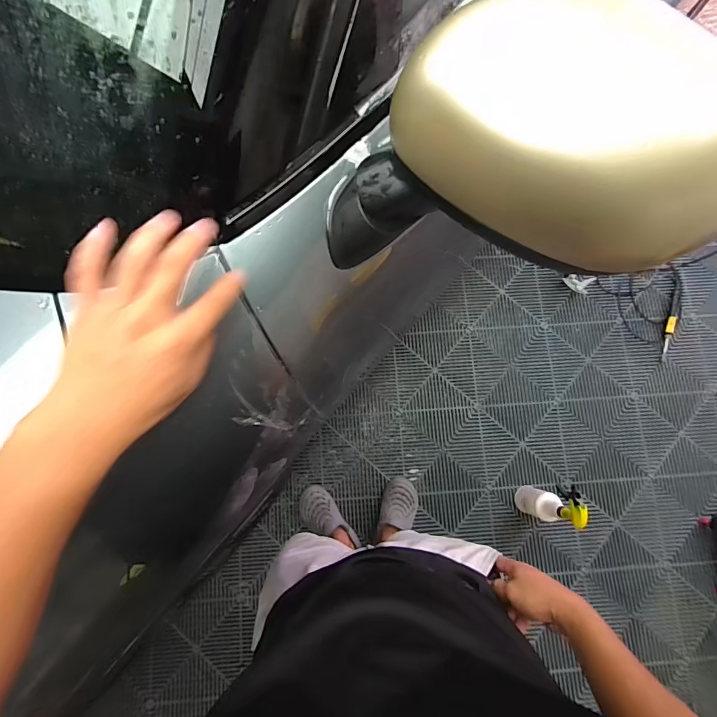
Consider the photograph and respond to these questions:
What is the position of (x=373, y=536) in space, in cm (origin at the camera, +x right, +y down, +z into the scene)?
(4.8, 55.6, 125.5)

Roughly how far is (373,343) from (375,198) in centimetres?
104.5

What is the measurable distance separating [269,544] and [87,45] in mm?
1305

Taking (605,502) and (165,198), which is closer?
(165,198)

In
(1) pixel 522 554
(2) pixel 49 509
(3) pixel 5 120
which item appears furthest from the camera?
(1) pixel 522 554

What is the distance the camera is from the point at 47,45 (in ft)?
0.945

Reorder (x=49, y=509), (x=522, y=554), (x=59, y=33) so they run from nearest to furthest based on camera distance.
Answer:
(x=49, y=509) → (x=59, y=33) → (x=522, y=554)

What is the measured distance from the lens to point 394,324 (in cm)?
140.2

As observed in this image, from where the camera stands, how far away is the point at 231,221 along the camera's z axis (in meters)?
0.358

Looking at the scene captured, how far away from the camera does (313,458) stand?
133.5 centimetres

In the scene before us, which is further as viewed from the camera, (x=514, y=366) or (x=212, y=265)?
(x=514, y=366)

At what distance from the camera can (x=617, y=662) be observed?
42.3cm

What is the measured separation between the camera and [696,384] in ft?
4.528

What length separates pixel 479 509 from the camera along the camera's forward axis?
1313mm

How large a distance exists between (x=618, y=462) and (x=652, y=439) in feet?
0.448

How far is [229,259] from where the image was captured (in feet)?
1.206

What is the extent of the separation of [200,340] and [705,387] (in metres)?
1.702

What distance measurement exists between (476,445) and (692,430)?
0.736 m

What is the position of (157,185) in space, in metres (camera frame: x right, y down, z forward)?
(-0.169, -0.145, 0.338)

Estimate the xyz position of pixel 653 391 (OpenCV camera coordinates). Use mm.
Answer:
(1005, 111, 1366)

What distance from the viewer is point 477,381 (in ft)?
4.548

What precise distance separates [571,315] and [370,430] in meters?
0.826

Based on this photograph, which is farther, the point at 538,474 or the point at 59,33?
the point at 538,474
